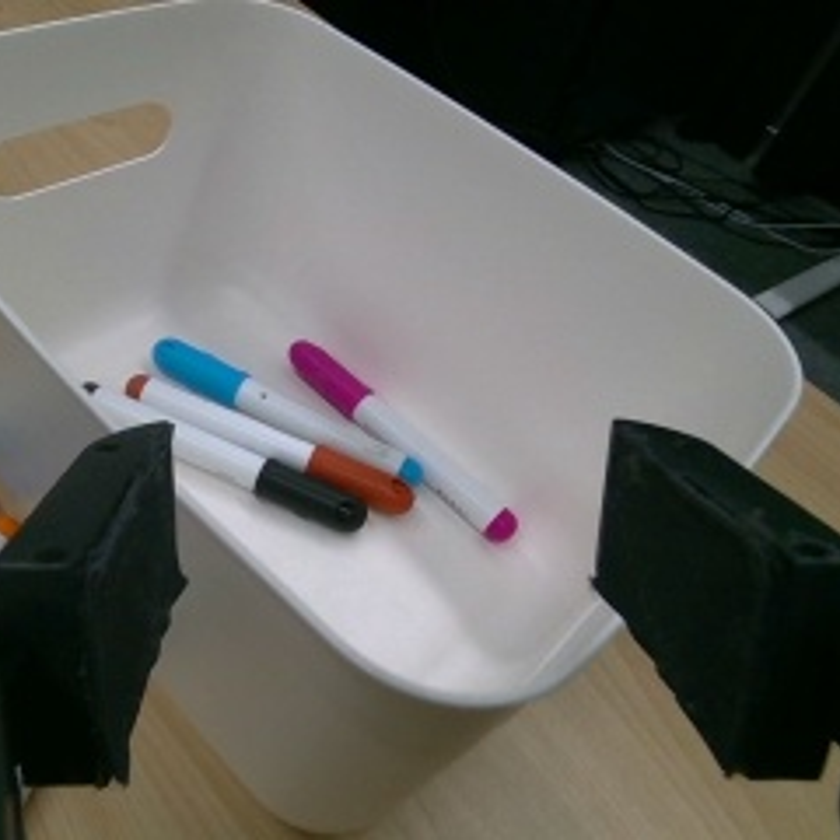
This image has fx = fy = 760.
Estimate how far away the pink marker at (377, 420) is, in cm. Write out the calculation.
Actual size ≈ 13.4 cm
Opposite edges: (291, 345), (511, 535)
Size in pixels = √((511 - 291)² + (535 - 345)²) = 291 px
Distance from the camera = focal length × actual size / size in pixels = 760 × 13.4 / 291 = 35.0 cm
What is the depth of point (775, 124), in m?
1.925
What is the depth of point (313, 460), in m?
0.317
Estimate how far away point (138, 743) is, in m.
0.260
